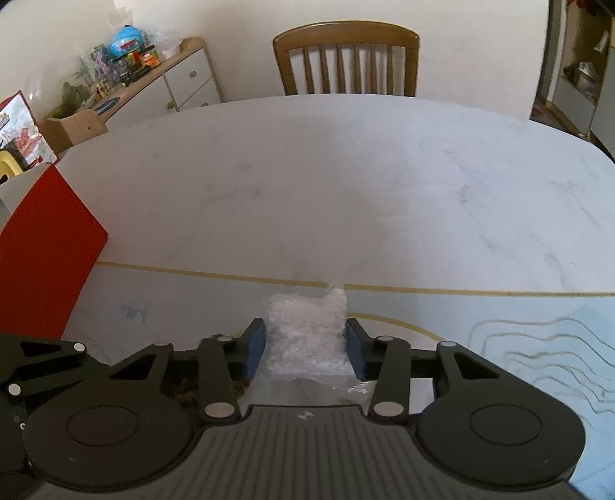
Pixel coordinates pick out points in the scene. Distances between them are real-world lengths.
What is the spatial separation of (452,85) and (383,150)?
88.6cm

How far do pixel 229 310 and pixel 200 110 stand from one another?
368 millimetres

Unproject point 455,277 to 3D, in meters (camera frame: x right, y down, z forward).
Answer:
(0.104, 0.014, 0.181)

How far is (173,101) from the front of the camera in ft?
2.365

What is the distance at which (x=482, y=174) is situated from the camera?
9.23 inches

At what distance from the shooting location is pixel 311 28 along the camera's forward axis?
665 mm

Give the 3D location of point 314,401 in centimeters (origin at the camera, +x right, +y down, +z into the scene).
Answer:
(0.6, 8.2, 15.0)

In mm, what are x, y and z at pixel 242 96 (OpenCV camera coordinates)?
(-249, -640, 1009)

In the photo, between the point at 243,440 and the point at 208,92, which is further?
the point at 208,92

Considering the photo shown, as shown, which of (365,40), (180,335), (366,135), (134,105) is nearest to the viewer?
(180,335)

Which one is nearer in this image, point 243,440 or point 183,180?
point 243,440

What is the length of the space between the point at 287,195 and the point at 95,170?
37.3 centimetres

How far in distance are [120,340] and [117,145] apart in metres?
0.393

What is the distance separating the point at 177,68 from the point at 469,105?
1.048 m

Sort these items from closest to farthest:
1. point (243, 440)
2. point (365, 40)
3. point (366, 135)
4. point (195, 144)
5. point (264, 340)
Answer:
point (243, 440) → point (264, 340) → point (366, 135) → point (195, 144) → point (365, 40)

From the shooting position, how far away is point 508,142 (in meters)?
0.260

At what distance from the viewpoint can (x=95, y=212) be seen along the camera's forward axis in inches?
11.72

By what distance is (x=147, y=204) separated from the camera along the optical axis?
0.923 ft

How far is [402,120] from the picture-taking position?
0.300m

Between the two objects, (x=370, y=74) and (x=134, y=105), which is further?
(x=370, y=74)

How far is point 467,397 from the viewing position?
5.5 centimetres

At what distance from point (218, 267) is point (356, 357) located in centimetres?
14.3

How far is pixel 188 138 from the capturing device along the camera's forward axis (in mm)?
353
